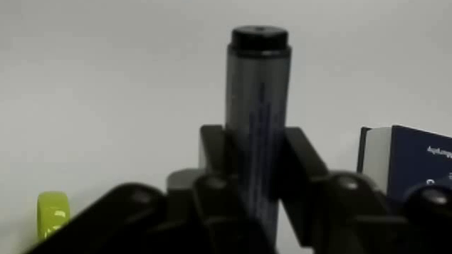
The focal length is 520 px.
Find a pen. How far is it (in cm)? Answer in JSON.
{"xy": [260, 89], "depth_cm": 15.4}
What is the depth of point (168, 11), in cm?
43.1
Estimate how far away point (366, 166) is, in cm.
44.8
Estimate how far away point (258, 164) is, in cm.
15.9
